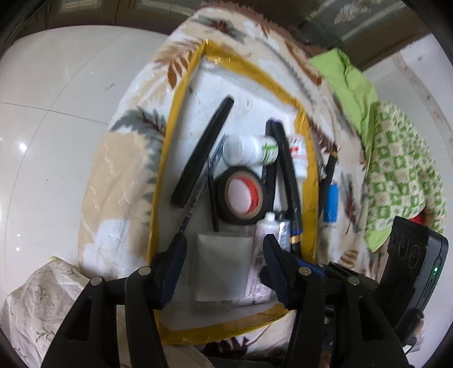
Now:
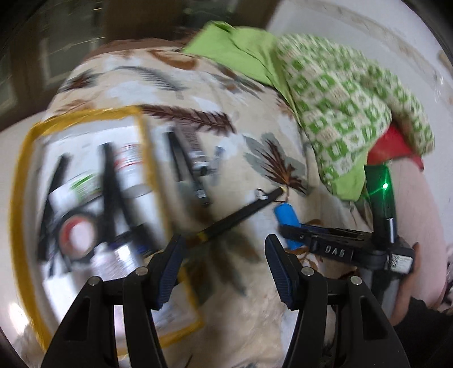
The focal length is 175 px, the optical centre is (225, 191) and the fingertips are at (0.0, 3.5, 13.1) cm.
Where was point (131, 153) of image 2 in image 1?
[303, 146]
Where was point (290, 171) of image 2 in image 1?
[353, 210]
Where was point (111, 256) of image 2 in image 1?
[276, 229]
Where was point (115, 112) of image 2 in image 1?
[284, 94]
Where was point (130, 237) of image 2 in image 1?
[289, 217]
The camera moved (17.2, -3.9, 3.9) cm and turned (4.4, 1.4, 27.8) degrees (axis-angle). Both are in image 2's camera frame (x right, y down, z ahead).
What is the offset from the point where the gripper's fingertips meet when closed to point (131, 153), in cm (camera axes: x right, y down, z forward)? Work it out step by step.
Match in image 1: (303, 146)
Lens distortion: too large to triangulate
Depth by eye ~ 17.9 cm
Right of the camera ~ -10.8 cm
Down from the camera ~ -4.4 cm
From the fingertips = (right, down, depth) - fingertips = (-10.8, -4.4, 17.9) - (0.0, 3.5, 13.1) = (-10.8, -7.9, 4.8) cm
Is that point where the fingertips would close? no
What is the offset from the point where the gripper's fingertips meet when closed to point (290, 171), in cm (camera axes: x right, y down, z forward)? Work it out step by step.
Match in image 1: (353, 210)
Lens distortion: too large to triangulate
Depth by eye ~ 30.5 cm
Right of the camera ~ 12.0 cm
Down from the camera ~ -3.6 cm
From the fingertips = (right, down, depth) - fingertips = (12.0, -3.6, 30.5) - (0.0, 3.5, 13.1) = (12.0, -7.1, 17.4) cm
Is that point where the fingertips would close? no
